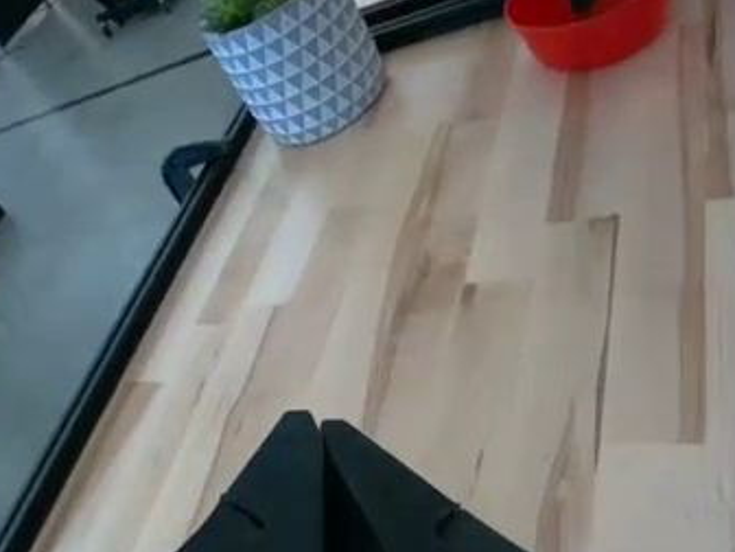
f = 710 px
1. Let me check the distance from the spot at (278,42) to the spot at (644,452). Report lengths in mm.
~433mm
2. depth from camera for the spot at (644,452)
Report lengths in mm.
~340mm
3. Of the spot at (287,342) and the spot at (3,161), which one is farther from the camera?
the spot at (3,161)
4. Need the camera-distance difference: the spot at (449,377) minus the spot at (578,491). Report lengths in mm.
~76mm
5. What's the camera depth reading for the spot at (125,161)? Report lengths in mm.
~3106mm
